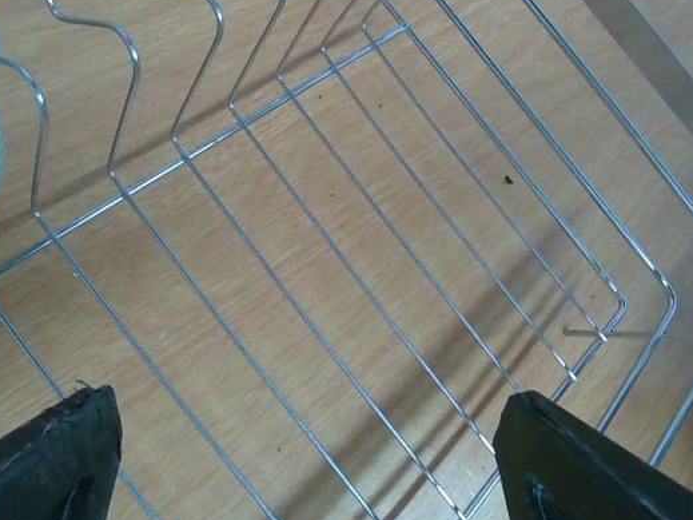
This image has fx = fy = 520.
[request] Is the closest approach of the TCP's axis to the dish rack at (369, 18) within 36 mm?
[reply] no
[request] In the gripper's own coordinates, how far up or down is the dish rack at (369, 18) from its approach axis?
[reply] up: 52 mm
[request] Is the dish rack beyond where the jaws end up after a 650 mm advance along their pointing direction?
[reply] no
